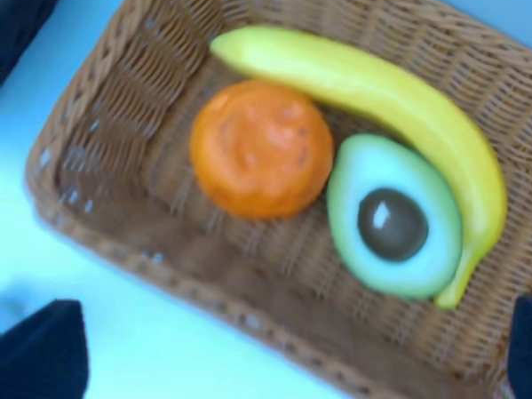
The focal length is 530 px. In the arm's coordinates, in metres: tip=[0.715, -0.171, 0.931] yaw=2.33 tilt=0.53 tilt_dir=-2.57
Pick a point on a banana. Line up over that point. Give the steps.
Banana: pixel (373, 83)
Going straight down, the gripper lands at: (261, 289)
Error right in the picture ≈ 0.058 m
Error up in the picture ≈ 0.105 m
Picture right, in the arm's axes = (cos(yaw), sin(yaw)) = (cos(2.33), sin(2.33)) = (-0.688, 0.725)
Picture up, in the arm's axes = (-sin(yaw), cos(yaw)) = (-0.725, -0.688)
Move = error right × picture right + error up × picture up = 0.058 × (-0.688, 0.725) + 0.105 × (-0.725, -0.688) = (-0.116, -0.030) m
Goal = tip + move = (0.715, -0.171) + (-0.116, -0.030) = (0.599, -0.201) m
Length of the move = √((-0.116)² + (-0.030)²) = 0.120 m
Lined up already (within 0.02 m)? 0.120 ≥ 0.02, so no
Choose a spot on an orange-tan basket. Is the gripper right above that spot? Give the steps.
Orange-tan basket: pixel (107, 114)
Going straight down, the gripper lands at: (261, 289)
Error right in the picture ≈ -0.077 m
Error up in the picture ≈ 0.089 m
Picture right, in the arm's axes = (cos(yaw), sin(yaw)) = (cos(2.33), sin(2.33)) = (-0.688, 0.725)
Picture up, in the arm's axes = (-sin(yaw), cos(yaw)) = (-0.725, -0.688)
Move = error right × picture right + error up × picture up = -0.077 × (-0.688, 0.725) + 0.089 × (-0.725, -0.688) = (-0.012, -0.117) m
Goal = tip + move = (0.715, -0.171) + (-0.012, -0.117) = (0.703, -0.288) m
Length of the move = √((-0.012)² + (-0.117)²) = 0.118 m
Lined up (within 0.02 m)? 0.118 ≥ 0.02, so no
